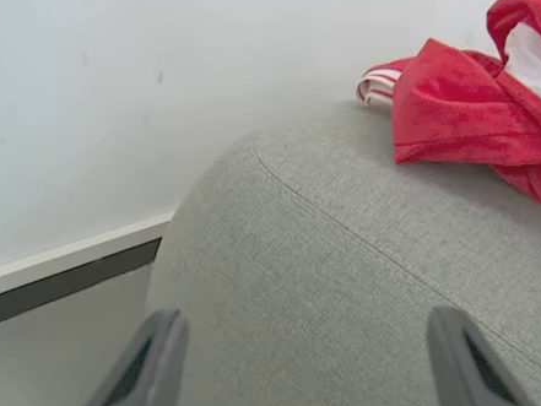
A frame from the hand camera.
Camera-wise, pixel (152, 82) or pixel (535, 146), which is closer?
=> Pixel (535, 146)
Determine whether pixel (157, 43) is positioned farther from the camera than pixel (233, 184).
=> Yes
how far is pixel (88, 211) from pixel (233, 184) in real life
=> 315 mm
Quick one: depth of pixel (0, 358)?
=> 610 mm
